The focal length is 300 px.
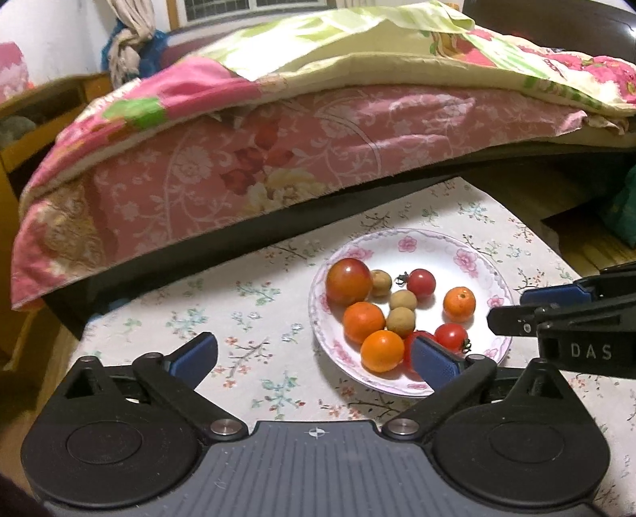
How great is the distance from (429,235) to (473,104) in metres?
0.216

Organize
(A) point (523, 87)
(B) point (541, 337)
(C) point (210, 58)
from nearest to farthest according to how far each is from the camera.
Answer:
1. (B) point (541, 337)
2. (C) point (210, 58)
3. (A) point (523, 87)

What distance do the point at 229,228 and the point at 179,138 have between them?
4.60 inches

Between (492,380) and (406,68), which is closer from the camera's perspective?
(492,380)

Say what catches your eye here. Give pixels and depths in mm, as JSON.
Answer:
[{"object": "big red tomato", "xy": [348, 275], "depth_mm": 257}, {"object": "pink floral sheet", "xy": [277, 157], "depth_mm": 308}, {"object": "white floral plate", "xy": [421, 241], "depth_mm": 309}]

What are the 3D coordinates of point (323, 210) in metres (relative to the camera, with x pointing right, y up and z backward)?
(0.007, 0.057, -0.355)

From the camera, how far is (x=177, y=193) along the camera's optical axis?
0.966 feet

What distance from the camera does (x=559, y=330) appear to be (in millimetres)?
95

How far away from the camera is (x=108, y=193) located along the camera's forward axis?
0.273 m

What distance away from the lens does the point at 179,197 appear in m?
0.296

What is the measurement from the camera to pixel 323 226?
0.368 m

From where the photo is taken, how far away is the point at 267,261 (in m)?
0.344

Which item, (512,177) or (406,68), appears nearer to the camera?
(406,68)

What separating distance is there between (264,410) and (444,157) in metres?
0.361

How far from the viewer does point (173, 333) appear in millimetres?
281

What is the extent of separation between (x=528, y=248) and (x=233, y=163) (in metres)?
0.368

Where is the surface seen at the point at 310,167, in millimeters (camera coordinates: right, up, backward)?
(-8, 101, -320)

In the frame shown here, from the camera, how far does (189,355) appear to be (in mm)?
105
